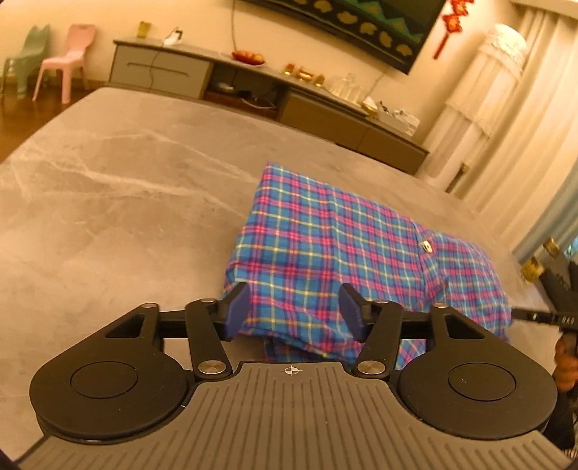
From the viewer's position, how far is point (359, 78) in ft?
5.957

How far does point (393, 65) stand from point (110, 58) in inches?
81.13

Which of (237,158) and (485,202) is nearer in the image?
(237,158)

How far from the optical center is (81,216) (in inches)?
8.41

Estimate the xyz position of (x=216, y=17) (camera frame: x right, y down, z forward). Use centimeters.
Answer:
(-50.0, -141.4, 130.7)

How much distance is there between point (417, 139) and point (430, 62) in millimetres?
751

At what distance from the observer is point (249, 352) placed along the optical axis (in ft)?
0.653

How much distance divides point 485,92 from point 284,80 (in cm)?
163.9

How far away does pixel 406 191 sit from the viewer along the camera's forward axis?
2.168 feet

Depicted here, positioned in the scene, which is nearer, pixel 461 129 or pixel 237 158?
pixel 237 158

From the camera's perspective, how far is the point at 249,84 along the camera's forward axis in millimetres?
1602

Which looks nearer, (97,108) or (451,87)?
(97,108)

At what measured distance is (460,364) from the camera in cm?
6.0

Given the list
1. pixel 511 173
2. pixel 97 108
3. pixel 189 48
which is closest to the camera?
pixel 97 108

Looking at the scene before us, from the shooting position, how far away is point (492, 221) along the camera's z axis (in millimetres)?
1847

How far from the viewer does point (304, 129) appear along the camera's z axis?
165.7 cm

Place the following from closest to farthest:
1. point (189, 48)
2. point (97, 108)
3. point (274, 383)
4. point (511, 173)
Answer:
point (274, 383), point (97, 108), point (189, 48), point (511, 173)

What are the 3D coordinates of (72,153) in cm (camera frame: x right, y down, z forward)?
(-29.8, -10.9, 26.5)

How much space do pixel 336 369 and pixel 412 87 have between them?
2463 mm

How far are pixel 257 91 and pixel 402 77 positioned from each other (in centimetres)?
120.0

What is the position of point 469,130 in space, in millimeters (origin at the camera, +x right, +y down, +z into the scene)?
(1434, -846, 1770)

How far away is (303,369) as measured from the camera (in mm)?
65

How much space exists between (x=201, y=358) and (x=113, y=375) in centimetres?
2.7
